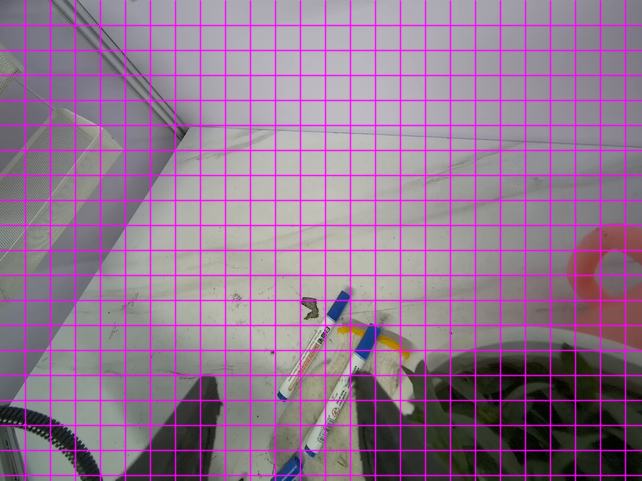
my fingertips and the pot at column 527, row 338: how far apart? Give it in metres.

0.134

